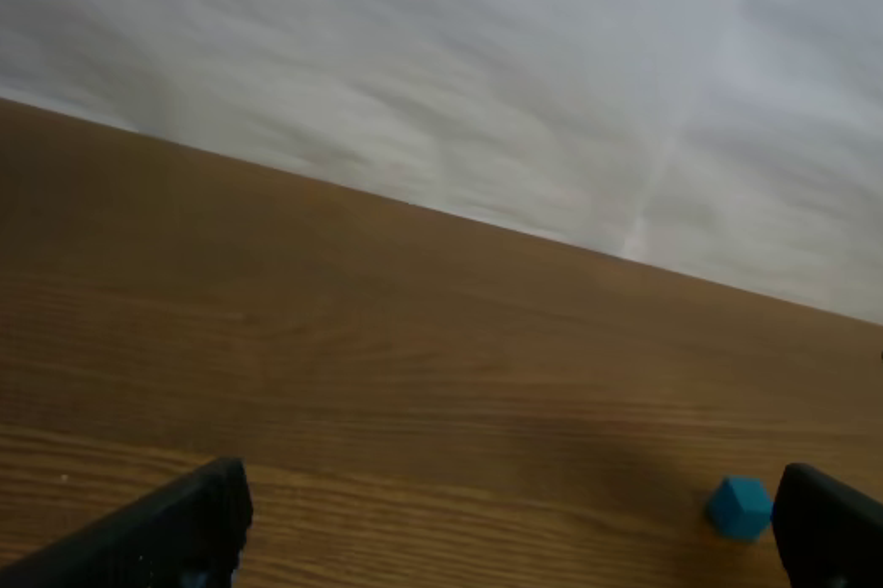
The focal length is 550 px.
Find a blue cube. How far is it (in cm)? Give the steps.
Location: (738, 506)
Endpoints: (734, 539), (744, 476)
Span in the image = √((744 - 734)² + (539 - 476)²) = 64 px
Actual span ≈ 3.9 cm
Depth = focal length × actual span / span in the image = 550 × 3.9 / 64 = 33.5 cm
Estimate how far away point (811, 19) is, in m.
0.549
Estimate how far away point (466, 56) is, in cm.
54.5
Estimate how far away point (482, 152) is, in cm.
59.9
